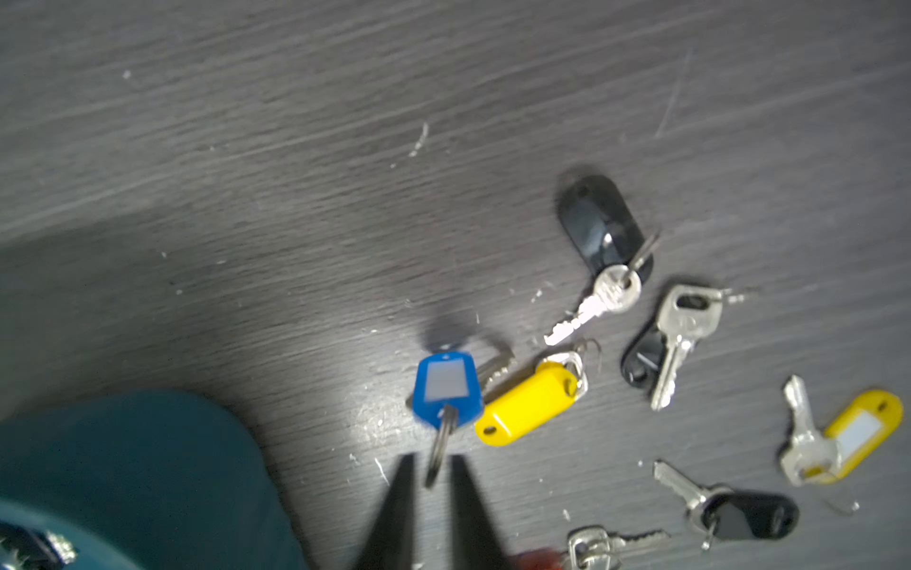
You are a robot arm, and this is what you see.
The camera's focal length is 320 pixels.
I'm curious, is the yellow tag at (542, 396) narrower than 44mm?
Yes
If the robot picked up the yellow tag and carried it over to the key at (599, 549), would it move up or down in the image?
down
